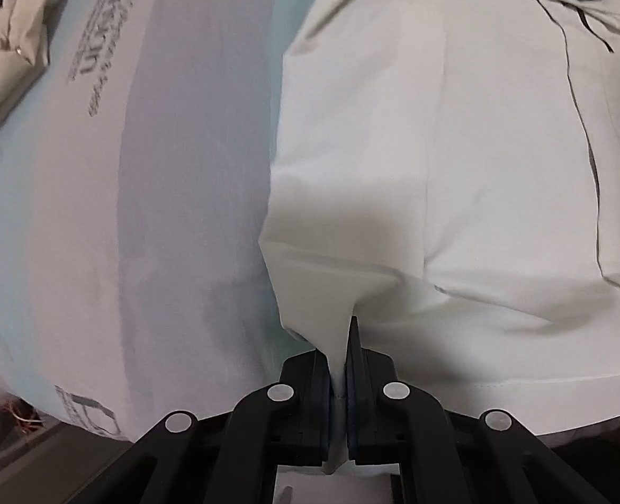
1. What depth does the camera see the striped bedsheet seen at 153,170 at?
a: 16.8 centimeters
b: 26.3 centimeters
b
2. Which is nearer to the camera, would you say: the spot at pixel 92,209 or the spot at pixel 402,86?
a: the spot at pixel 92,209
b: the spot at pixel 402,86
b
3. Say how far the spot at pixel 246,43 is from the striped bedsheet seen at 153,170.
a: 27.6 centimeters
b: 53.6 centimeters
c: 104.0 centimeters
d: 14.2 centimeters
d
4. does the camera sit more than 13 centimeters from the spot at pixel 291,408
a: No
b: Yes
a
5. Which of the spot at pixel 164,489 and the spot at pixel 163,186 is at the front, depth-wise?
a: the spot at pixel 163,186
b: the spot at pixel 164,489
b
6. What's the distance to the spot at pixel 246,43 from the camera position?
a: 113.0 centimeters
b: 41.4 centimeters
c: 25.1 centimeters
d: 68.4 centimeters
c
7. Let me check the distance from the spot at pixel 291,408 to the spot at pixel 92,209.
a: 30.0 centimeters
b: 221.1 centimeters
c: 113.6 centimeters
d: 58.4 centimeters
a
